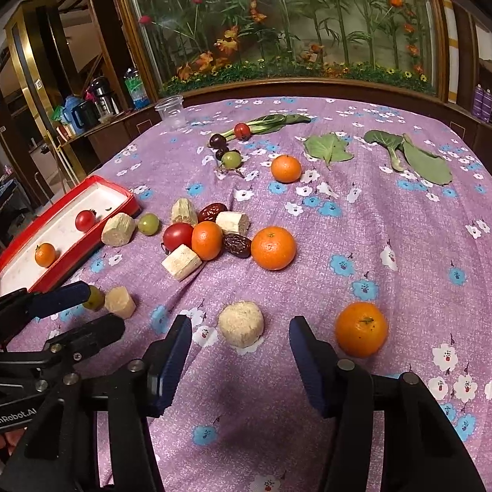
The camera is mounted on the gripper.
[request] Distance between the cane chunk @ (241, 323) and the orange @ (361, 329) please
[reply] about 7.6 cm
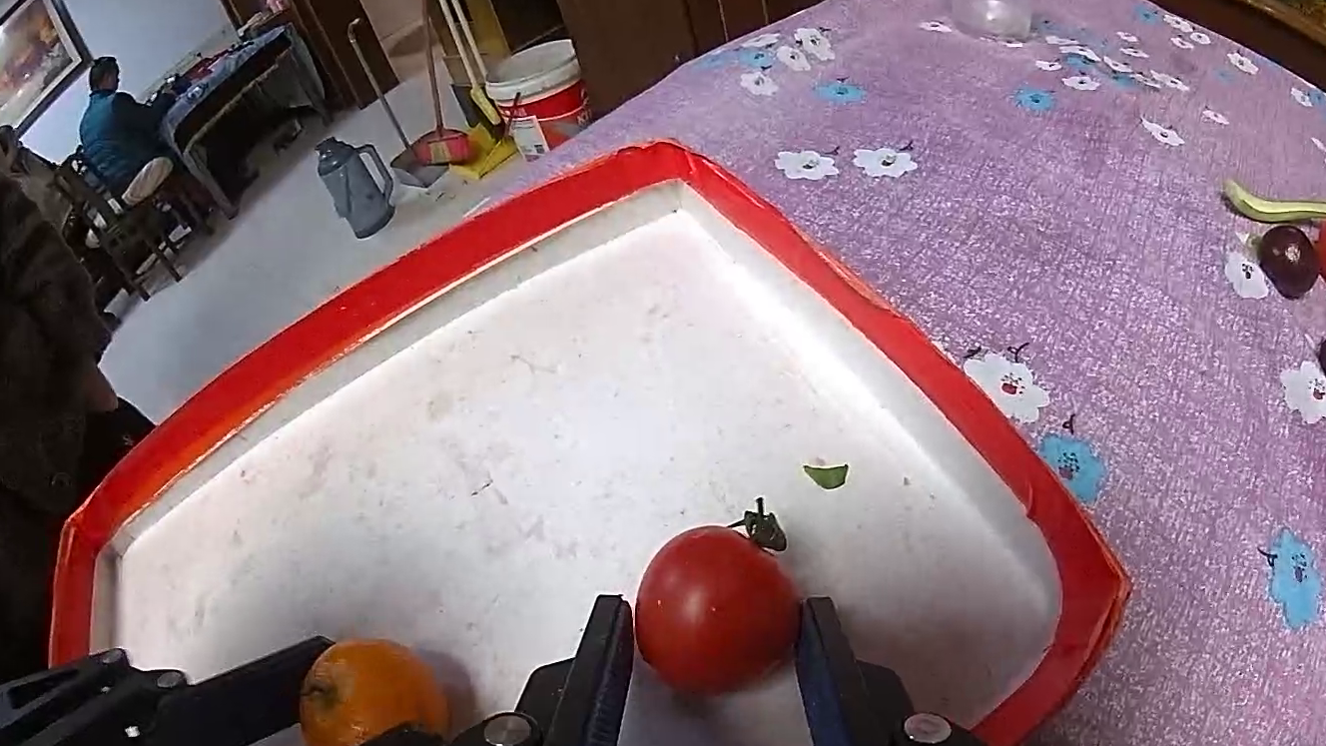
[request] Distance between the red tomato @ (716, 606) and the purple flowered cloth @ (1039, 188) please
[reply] about 20.9 cm
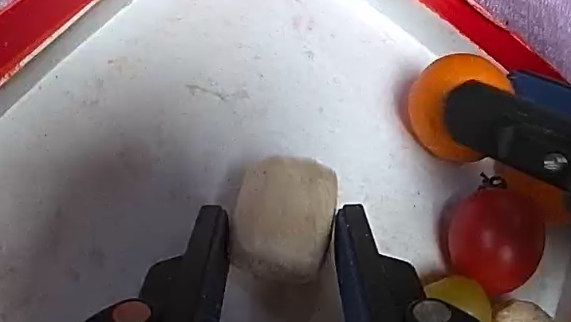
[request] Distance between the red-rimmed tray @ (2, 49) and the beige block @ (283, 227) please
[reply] about 8.3 cm
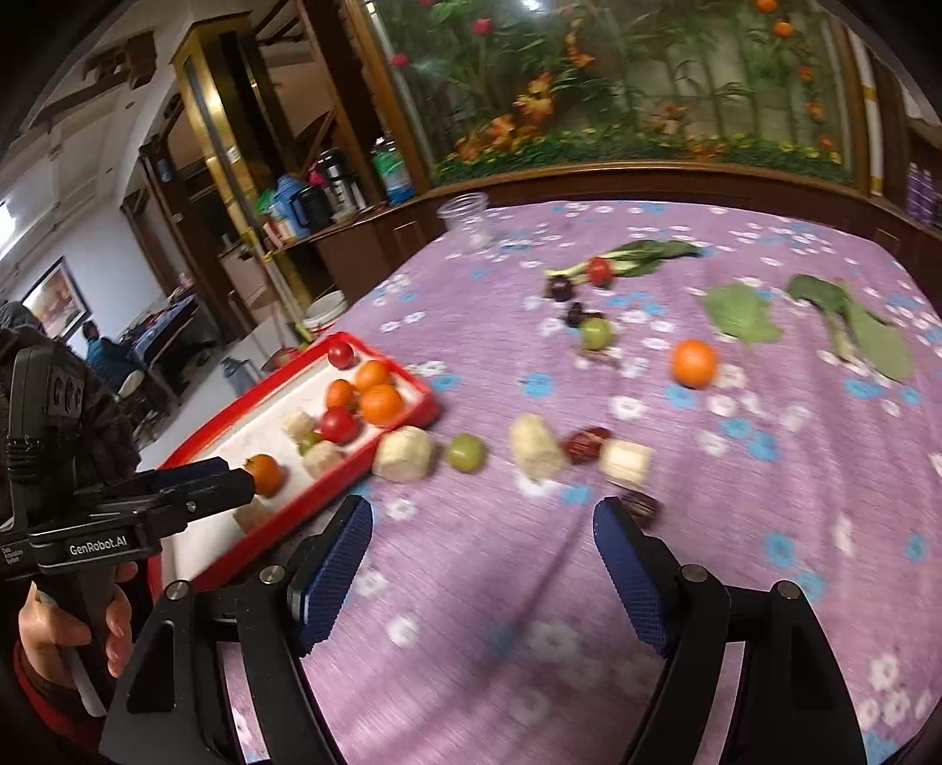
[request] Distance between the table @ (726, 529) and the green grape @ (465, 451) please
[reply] about 16.6 cm
